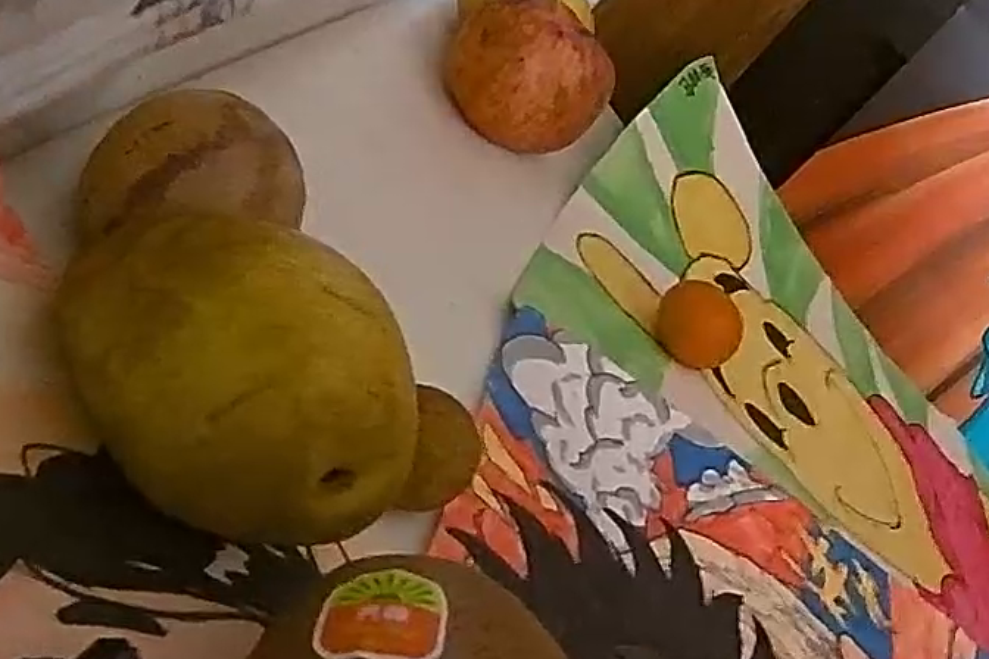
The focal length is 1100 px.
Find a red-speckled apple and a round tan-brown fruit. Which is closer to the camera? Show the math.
Red-speckled apple: at (530, 65), depth ≈ 38.4 cm
Round tan-brown fruit: at (199, 153), depth ≈ 21.1 cm
Depths: 21.1 < 38.4
Answer: round tan-brown fruit
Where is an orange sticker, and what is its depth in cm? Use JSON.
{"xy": [381, 628], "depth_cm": 14.0}
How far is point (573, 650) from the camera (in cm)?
24.2
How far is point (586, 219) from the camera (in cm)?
41.8
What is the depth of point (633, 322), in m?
0.39
